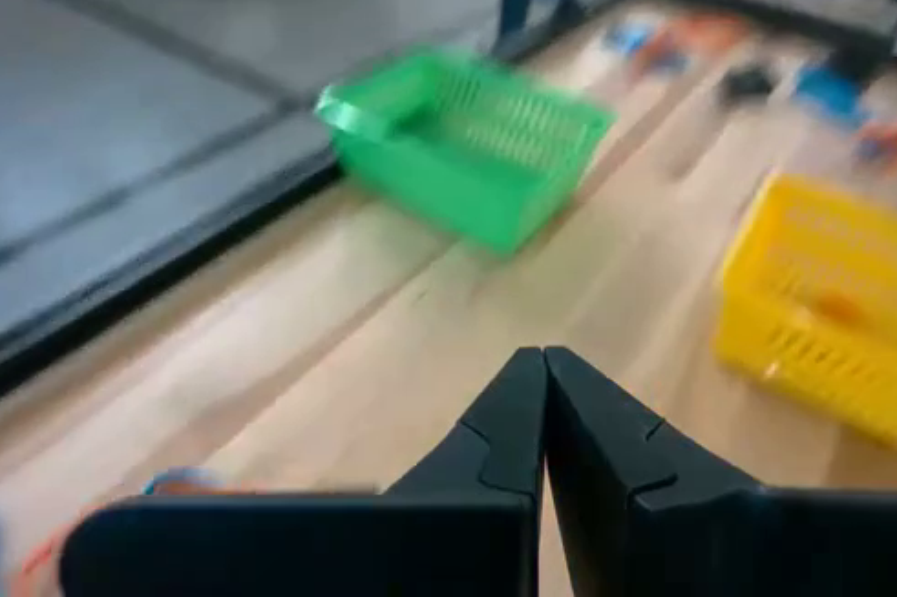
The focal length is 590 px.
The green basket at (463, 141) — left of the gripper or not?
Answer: yes
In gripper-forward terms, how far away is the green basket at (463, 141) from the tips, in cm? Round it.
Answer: 34
